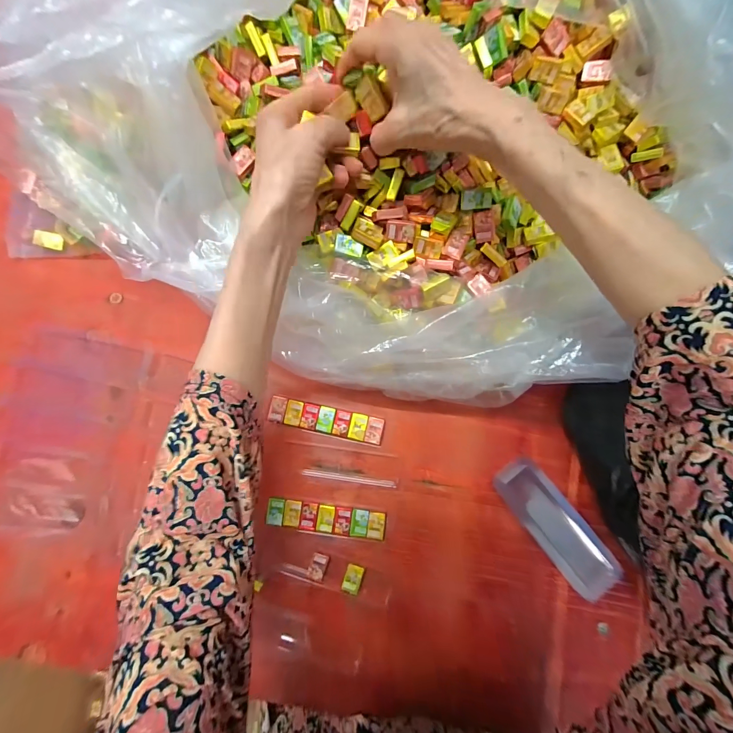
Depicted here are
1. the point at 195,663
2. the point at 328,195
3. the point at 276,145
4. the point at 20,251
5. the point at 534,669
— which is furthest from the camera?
the point at 20,251

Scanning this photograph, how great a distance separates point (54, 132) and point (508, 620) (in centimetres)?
58.4

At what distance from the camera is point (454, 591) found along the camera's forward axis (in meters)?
0.347

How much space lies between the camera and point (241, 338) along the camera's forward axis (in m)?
0.229

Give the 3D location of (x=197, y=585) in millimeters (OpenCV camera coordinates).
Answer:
(-97, 126, 198)

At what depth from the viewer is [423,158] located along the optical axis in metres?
0.289

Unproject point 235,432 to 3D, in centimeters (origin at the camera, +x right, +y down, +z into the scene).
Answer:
(-8.6, 4.3, 22.4)

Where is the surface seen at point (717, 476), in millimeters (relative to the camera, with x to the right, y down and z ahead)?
(173, 54, 170)

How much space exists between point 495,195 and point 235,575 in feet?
1.180

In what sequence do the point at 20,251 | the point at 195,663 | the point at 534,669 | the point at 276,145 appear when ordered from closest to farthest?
1. the point at 195,663
2. the point at 276,145
3. the point at 534,669
4. the point at 20,251

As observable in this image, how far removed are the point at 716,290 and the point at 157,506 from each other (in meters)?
0.326

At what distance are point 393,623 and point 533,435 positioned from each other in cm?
23.5

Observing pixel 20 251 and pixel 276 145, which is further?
pixel 20 251

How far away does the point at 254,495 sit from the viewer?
0.880 feet

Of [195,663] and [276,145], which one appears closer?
[195,663]

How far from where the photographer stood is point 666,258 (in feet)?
0.599

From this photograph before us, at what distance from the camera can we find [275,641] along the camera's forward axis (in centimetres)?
35.2

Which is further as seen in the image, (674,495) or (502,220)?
(502,220)

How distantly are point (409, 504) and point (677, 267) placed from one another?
28.4 centimetres

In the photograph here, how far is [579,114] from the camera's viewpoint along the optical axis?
320 mm

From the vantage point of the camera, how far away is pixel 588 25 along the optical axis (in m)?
0.309

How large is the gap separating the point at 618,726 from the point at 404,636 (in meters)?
0.195

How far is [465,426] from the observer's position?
0.360m
